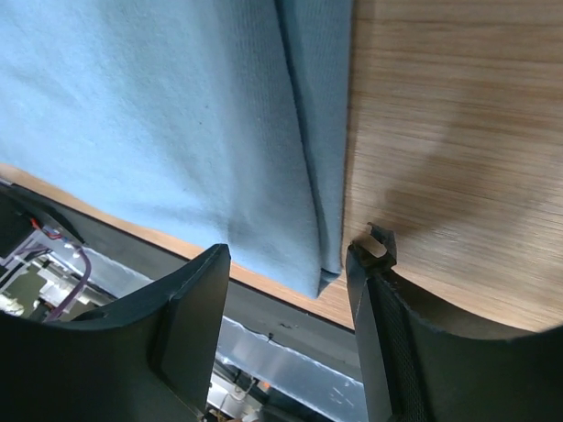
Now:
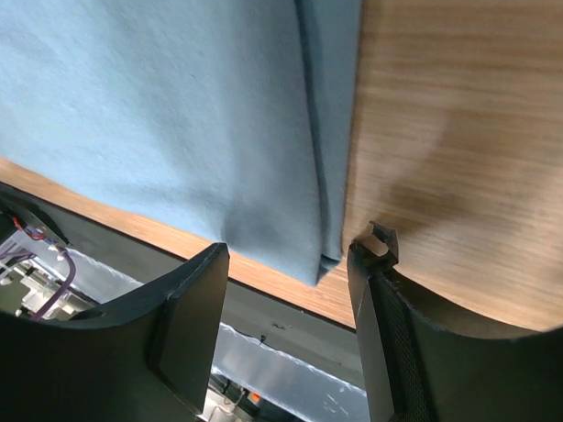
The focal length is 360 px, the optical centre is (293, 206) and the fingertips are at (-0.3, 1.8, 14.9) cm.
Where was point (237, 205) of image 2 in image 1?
[240, 225]
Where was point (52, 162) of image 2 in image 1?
[71, 181]
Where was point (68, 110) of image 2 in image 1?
[86, 143]
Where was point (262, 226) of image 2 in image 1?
[263, 244]
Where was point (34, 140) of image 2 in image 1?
[54, 162]
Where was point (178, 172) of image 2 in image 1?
[188, 197]
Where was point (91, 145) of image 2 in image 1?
[107, 171]
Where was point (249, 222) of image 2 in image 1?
[251, 239]
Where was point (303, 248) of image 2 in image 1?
[304, 267]
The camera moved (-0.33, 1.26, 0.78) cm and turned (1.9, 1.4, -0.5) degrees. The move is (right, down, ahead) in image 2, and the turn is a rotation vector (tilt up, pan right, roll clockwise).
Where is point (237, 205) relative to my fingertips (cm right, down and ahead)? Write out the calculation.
Same point in image 1: (240, 225)
Lens distortion: small
With the camera's turn undone = (240, 225) rotated by (-1.9, -1.4, 0.5) degrees = (231, 237)
Parallax in y = 237 - 205 = 32 px
Pixels from centre = 237 - 206 = 31 px
Depth = (focal length × move down - pixels from centre × move ahead) / parallax = (360 × 1.26 - 31 × 0.78) / 32 = (453.6 - 24.18) / 32 = 429.42 / 32 = 13.4 cm
Right of the camera = (x - centre x) × depth / focal length = (237 - 293) × 13.4 / 360 = -2.1 cm
Down from the camera = (y - centre y) × depth / focal length = (205 - 206) × 13.4 / 360 = 0.0 cm
Offset = (right, down, depth) - fingertips = (-2.1, 0.0, 13.4) - (-0.3, 1.8, 14.9) = (-1.8, -1.8, -1.5) cm
Between the fingers? no
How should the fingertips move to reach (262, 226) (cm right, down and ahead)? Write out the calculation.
Same point in image 1: (263, 244)
Lens distortion: small
With the camera's turn undone = (263, 244) rotated by (-1.9, -1.4, 0.5) degrees = (254, 256)
Parallax in y = 256 - 226 = 30 px
Pixels from centre = 256 - 206 = 50 px
Depth = (focal length × move down - pixels from centre × move ahead) / parallax = (360 × 1.26 - 50 × 0.78) / 30 = (453.6 - 39) / 30 = 414.6 / 30 = 13.8 cm
Right of the camera = (x - centre x) × depth / focal length = (262 - 293) × 13.8 / 360 = -1.2 cm
Down from the camera = (y - centre y) × depth / focal length = (226 - 206) × 13.8 / 360 = 0.8 cm
Offset = (right, down, depth) - fingertips = (-1.2, 0.8, 13.8) - (-0.3, 1.8, 14.9) = (-0.9, -1.0, -1.1) cm
Between the fingers? maybe
